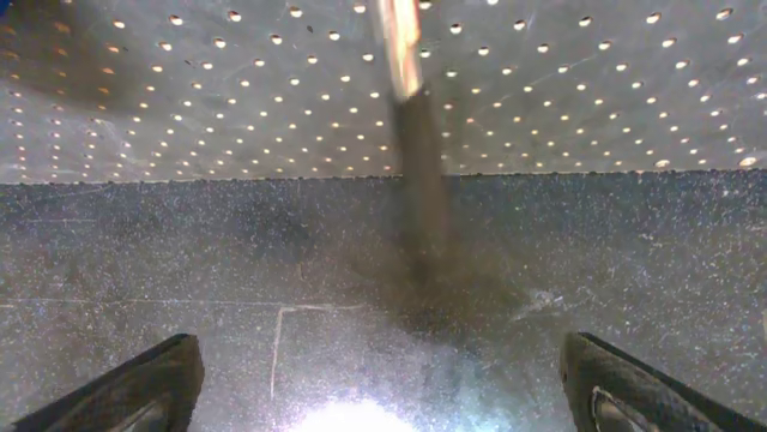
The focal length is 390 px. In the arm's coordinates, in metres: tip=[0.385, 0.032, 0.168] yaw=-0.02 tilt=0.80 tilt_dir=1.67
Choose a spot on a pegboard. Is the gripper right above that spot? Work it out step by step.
Pegboard: at (195, 89)
Spot straight below the gripper: (412, 340)
Offset right in the picture ≈ -0.109 m
Offset up in the picture ≈ 0.123 m
Picture right, in the arm's axes = (cos(yaw), sin(yaw)) = (cos(-0.02), sin(-0.02)) = (1.000, -0.020)
Picture up, in the arm's axes = (-sin(yaw), cos(yaw)) = (0.020, 1.000)
Move = offset right * picture right + offset up * picture up = -0.109 * (1.000, -0.020) + 0.123 * (0.020, 1.000) = (-0.107, 0.125) m
Target = tip + move = (0.385, 0.032) + (-0.107, 0.125) = (0.278, 0.157) m
Length of the move = sqrt((-0.107)^2 + 0.125^2) = 0.165 m
Lined up (within 0.02 m)? 0.165 >= 0.02, so no
